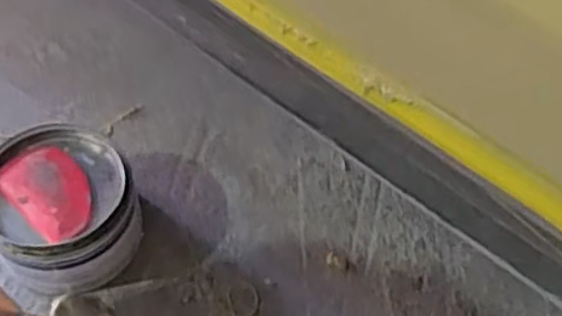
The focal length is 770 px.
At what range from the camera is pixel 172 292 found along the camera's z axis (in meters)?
0.815

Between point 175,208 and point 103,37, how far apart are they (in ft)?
0.862

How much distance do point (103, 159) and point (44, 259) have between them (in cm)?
12.2

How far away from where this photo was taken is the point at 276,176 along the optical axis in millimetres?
896

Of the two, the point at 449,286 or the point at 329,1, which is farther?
the point at 449,286

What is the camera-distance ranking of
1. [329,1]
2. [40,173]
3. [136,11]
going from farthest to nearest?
[136,11] → [40,173] → [329,1]

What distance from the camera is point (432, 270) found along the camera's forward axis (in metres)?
0.848

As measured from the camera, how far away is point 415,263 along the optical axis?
852 mm

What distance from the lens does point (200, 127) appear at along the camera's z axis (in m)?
0.918

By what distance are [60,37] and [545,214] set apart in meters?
0.780

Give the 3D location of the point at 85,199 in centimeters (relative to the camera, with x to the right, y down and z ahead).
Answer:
(-19.5, 4.2, 77.1)

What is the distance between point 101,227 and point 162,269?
11.7 centimetres

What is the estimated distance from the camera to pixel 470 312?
819 millimetres

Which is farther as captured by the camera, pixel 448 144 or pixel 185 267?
pixel 185 267

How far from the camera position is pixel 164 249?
2.753ft

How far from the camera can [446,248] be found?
0.863 metres

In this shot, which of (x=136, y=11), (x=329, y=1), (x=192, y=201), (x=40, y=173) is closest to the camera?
(x=329, y=1)

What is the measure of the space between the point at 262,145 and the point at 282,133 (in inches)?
1.17

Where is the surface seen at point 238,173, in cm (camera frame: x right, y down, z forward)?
(-4.9, 1.8, 89.5)

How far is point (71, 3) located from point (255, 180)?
1.137ft

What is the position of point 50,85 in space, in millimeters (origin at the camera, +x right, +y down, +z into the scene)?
(-281, -88, 948)

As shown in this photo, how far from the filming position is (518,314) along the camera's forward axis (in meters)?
0.816

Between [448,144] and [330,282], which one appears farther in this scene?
[330,282]
